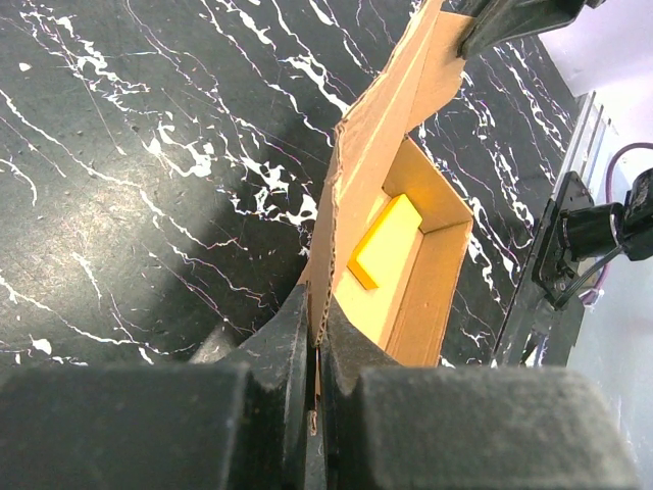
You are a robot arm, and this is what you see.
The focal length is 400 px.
(1) Checking: how far is the point at (340,336) from my camera right now, in millimetres?
Solution: approx. 96 mm
(2) Can you tell if the point at (483,44) is more than 600 mm away from the camera? (Y/N)
Solution: N
(3) Say which is nearer to the lens: the point at (38,218) or the point at (373,442).
Solution: the point at (373,442)
(4) What depth does the camera see the point at (314,201) at, in millimetres?
Solution: approx. 303 mm
